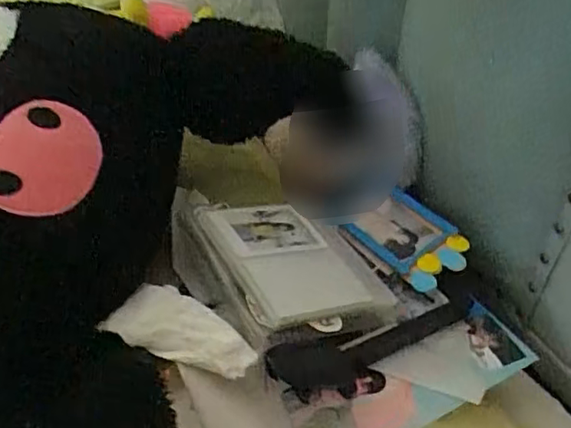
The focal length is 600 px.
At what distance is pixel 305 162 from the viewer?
647mm

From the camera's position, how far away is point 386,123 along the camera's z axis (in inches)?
23.93

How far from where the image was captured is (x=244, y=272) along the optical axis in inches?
17.78

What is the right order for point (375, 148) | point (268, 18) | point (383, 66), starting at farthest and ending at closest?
1. point (375, 148)
2. point (383, 66)
3. point (268, 18)

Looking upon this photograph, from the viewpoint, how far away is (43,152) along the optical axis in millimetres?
500

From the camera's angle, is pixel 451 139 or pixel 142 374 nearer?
pixel 142 374

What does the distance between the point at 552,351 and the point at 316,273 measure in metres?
0.256

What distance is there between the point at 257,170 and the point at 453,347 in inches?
11.12

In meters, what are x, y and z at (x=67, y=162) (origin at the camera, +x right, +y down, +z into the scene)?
(-0.182, -0.043, 0.501)

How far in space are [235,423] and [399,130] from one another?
353mm

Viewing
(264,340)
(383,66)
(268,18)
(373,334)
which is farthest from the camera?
(383,66)

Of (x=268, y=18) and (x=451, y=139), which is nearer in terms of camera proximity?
(x=268, y=18)

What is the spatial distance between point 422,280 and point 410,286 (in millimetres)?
12

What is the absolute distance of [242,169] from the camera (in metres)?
0.666

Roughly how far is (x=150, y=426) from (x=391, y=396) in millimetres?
175

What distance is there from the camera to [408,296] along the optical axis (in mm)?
511

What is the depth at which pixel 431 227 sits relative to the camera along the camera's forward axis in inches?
21.20

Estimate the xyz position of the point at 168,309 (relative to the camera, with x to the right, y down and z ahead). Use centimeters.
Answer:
(-8.5, 6.9, 43.5)

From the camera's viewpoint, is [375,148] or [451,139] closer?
[451,139]

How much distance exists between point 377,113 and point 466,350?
241mm

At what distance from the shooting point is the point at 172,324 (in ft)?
1.397

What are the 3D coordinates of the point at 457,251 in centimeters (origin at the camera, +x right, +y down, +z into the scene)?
(14.8, 3.3, 51.6)

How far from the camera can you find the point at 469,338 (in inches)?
19.58
